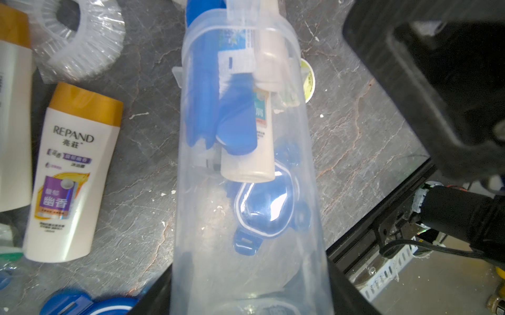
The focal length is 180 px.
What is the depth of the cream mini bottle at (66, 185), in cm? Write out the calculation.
Real span ~ 11.7 cm
Opposite edges: (48, 262), (89, 91)
Span in pixels = sqrt((89 - 48)**2 + (262 - 91)**2) = 176 px
Depth = focal length * real span / span in pixels = 180 * 11.7 / 176 = 12.0 cm
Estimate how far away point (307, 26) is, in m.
0.189
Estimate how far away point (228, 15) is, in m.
0.091
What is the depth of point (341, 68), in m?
0.209
